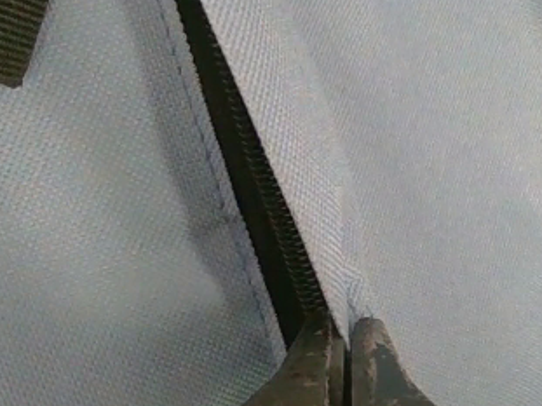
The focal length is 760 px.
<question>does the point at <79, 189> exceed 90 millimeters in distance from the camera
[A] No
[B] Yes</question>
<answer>[B] Yes</answer>
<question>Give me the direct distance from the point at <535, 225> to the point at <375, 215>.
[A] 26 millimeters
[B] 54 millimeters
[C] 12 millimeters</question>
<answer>[B] 54 millimeters</answer>
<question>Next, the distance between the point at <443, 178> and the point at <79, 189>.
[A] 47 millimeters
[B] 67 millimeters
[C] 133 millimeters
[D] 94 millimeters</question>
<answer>[D] 94 millimeters</answer>
